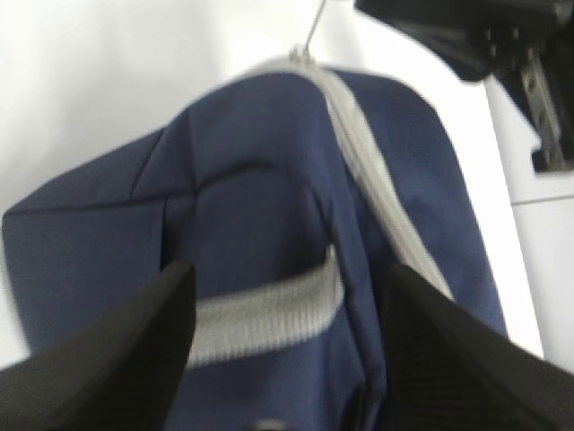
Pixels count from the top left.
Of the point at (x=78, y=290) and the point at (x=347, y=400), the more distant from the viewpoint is the point at (x=78, y=290).
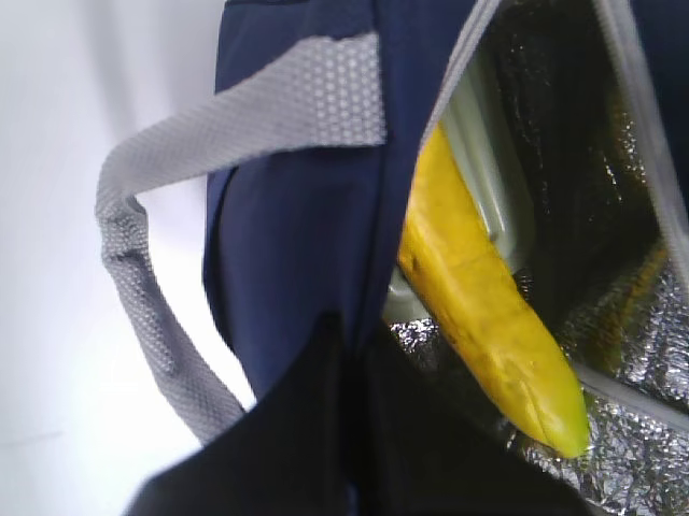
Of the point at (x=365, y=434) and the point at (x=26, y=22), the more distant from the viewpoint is the point at (x=26, y=22).
